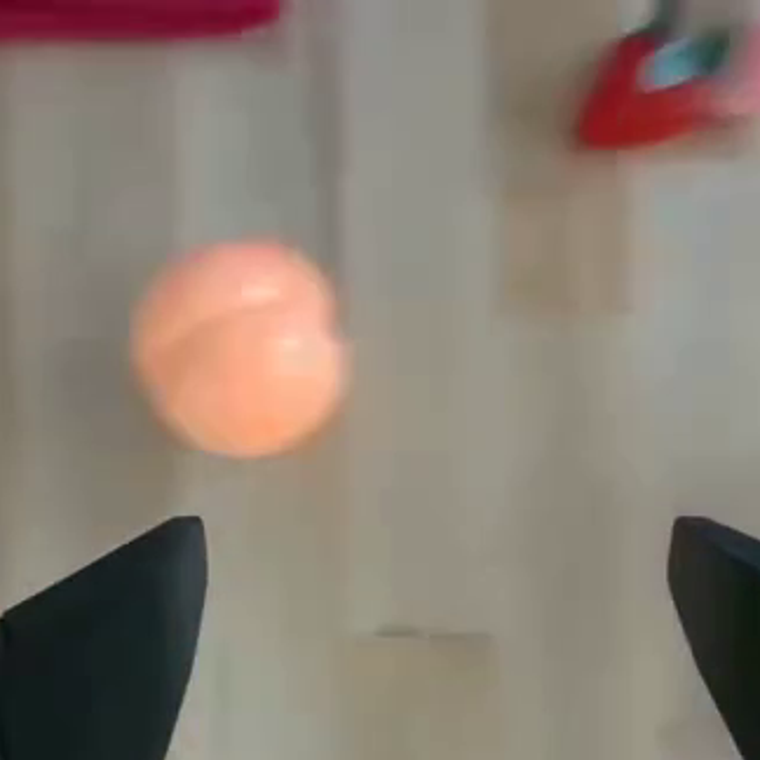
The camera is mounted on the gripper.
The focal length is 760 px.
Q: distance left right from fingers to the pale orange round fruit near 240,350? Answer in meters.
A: For the pale orange round fruit near 240,350: 0.052 m left.
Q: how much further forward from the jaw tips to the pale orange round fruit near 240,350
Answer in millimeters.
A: 103 mm in the pointing direction.
